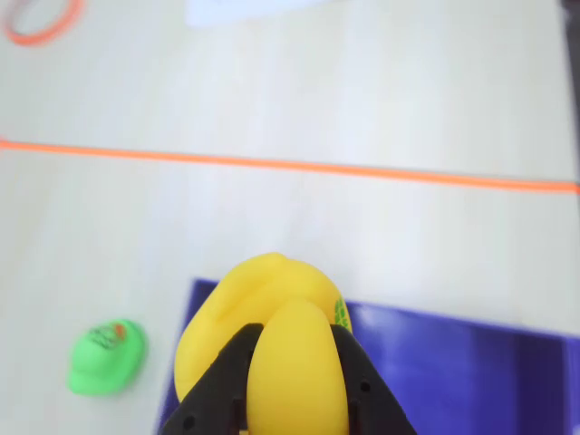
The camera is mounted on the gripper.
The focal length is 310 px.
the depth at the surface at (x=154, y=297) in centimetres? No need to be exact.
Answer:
30 cm
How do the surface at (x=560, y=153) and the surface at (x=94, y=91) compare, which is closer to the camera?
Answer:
the surface at (x=560, y=153)
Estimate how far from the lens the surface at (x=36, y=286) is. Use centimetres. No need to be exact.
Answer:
32 cm
